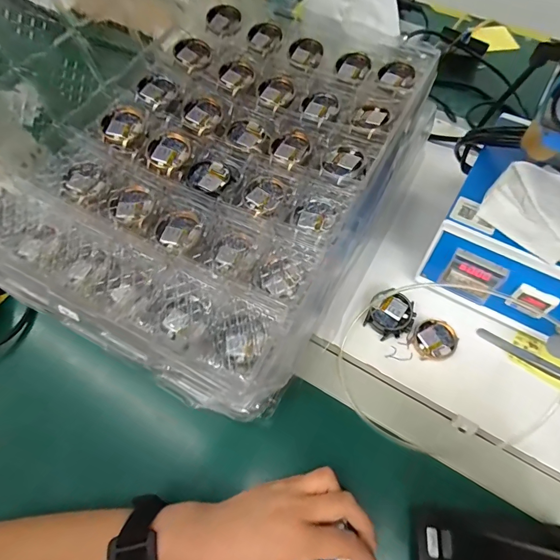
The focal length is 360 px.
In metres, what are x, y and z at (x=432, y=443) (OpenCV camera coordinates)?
(0.146, 0.157, 0.334)

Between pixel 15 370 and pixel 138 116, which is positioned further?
pixel 15 370

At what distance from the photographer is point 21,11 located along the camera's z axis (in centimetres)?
32.3

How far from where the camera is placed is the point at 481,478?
1.028 ft

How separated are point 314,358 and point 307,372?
1.6cm

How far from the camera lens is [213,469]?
19.75 inches

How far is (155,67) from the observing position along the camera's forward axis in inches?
17.10

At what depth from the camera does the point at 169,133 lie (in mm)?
388

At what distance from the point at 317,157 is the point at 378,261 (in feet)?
0.478

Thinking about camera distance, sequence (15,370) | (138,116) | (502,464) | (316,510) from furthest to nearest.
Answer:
(15,370) > (138,116) > (502,464) > (316,510)

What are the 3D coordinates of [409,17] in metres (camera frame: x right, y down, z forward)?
(0.242, -0.485, 0.677)

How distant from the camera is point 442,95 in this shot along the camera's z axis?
0.631 m

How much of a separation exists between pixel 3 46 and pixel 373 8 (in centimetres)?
52.6

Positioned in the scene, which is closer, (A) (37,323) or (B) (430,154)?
(A) (37,323)

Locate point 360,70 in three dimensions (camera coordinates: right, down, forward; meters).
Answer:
(0.094, -0.241, 0.421)

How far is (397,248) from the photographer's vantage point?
449 mm

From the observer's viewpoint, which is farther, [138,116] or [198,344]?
[138,116]

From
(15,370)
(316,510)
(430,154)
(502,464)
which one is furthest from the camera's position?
(430,154)

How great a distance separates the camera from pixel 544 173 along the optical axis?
317mm

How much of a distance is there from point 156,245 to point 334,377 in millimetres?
218

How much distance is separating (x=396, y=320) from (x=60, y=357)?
405mm

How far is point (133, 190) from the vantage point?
0.371m

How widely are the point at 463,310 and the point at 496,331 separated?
4.0 centimetres
